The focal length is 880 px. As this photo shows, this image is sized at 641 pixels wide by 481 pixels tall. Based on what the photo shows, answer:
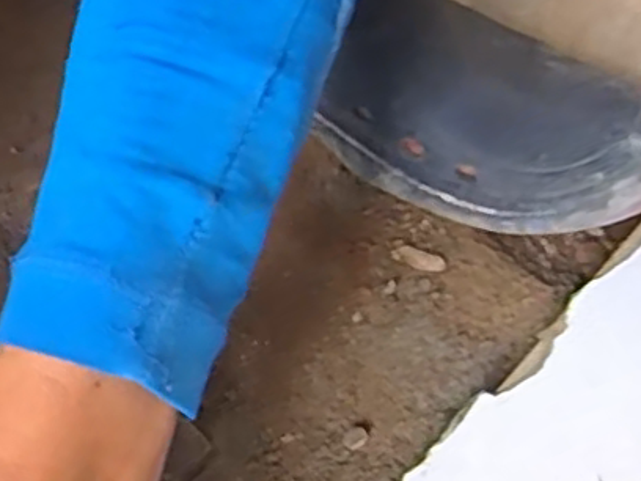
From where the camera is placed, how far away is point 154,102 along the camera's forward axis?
0.214 metres

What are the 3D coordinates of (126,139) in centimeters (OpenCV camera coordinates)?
(-4.7, -2.4, 21.2)

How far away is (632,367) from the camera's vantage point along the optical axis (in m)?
0.323

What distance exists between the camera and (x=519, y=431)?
0.306 metres

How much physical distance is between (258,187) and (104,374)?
6.1cm

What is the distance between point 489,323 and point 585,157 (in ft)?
0.229

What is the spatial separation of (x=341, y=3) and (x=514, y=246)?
0.573ft

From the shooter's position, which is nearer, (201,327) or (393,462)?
(201,327)

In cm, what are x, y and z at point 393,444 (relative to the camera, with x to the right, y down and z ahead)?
(2.6, 7.4, 31.7)

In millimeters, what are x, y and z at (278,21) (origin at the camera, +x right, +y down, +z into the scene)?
(-11, -52, 220)

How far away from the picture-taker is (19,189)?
38.5 centimetres

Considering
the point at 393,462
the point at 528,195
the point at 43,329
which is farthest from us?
the point at 528,195

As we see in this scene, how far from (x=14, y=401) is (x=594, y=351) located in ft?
0.700

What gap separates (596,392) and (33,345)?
203 mm

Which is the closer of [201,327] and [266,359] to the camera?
[201,327]

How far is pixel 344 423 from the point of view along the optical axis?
32.3 cm

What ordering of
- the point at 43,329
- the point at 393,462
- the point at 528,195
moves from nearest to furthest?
the point at 43,329 → the point at 393,462 → the point at 528,195

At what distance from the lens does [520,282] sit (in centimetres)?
36.1

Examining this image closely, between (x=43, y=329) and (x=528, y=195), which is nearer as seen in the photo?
(x=43, y=329)

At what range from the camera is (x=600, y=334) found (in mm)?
330

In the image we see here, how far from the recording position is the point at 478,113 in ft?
1.188

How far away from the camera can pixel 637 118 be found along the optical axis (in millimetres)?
354

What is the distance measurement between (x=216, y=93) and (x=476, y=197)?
16.5cm
